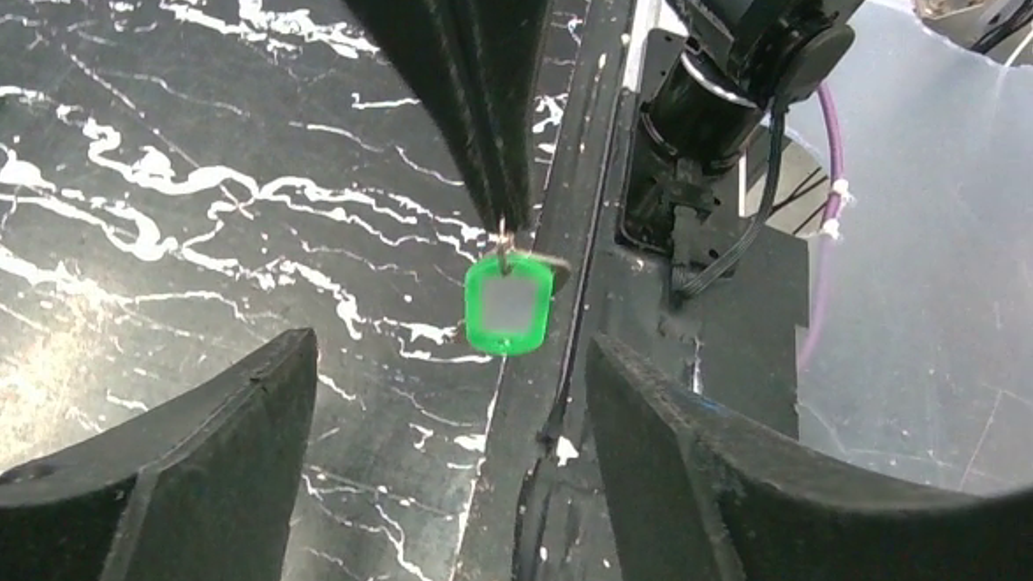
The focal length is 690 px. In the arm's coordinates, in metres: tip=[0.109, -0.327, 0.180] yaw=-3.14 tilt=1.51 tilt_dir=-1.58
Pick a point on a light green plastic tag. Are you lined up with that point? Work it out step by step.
Light green plastic tag: at (504, 303)
Spot straight below the gripper: (376, 542)
Error right in the image ≈ 0.015 m
Error up in the image ≈ 0.021 m
Image right, in the arm's axes = (cos(yaw), sin(yaw)) = (cos(-3.14), sin(-3.14)) = (-1.000, -0.002)
Image up, in the arm's axes = (-sin(yaw), cos(yaw)) = (0.002, -1.000)
Move = error right × image right + error up × image up = 0.015 × (-1.000, -0.002) + 0.021 × (0.002, -1.000) = (-0.015, -0.021) m
Goal = tip + move = (0.109, -0.327) + (-0.015, -0.021) = (0.094, -0.348) m
Distance to move = √((-0.015)² + (-0.021)²) = 0.026 m
Lined up (within 0.02 m)? 0.026 ≥ 0.02, so no
